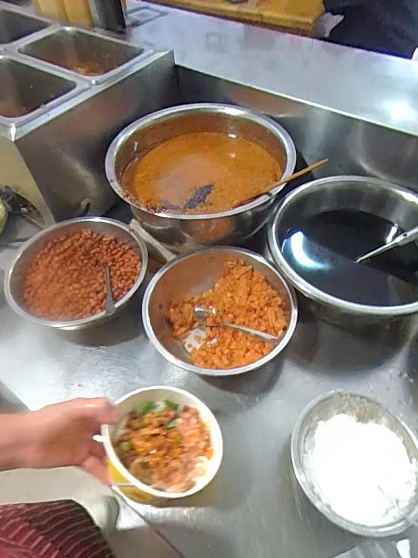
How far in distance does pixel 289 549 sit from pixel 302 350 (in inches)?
10.97

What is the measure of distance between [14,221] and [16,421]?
19.65 inches

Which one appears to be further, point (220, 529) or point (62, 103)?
point (62, 103)

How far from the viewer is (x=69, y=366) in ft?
1.808

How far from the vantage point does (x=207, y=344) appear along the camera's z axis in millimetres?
566

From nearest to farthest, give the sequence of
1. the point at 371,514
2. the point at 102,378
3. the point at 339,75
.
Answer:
the point at 371,514 < the point at 102,378 < the point at 339,75

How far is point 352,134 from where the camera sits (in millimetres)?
747

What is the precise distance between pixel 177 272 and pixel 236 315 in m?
0.118

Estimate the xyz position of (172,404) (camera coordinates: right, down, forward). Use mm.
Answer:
(-44, 152, 440)

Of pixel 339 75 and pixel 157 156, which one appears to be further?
pixel 339 75

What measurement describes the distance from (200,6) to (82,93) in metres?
1.088

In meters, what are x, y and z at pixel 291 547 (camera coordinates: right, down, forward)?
(0.093, 0.302, 0.410)

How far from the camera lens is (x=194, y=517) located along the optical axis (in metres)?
0.430

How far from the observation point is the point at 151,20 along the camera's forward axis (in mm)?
972

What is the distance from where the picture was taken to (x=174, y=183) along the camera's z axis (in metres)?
0.714

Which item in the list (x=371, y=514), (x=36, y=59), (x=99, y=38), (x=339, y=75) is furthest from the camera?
(x=339, y=75)

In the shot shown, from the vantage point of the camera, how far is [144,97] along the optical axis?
0.706m

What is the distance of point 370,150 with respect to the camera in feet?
2.580

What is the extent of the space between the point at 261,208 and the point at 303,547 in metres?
0.459

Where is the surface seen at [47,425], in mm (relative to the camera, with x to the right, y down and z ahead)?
(-163, 148, 368)

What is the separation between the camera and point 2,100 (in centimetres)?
83.2

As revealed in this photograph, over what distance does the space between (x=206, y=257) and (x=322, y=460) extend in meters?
0.328

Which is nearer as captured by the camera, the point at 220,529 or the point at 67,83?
the point at 220,529
